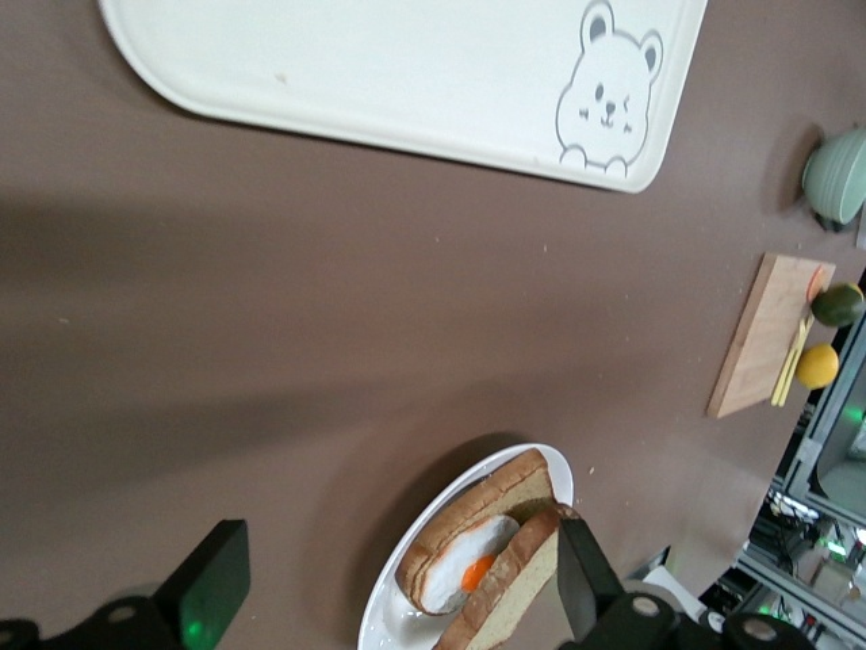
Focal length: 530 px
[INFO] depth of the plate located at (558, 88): 326 millimeters
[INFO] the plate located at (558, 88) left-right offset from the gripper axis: Right: 86 millimeters
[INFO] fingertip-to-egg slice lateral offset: Right: 30 millimeters
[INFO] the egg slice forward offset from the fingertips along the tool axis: 202 millimeters
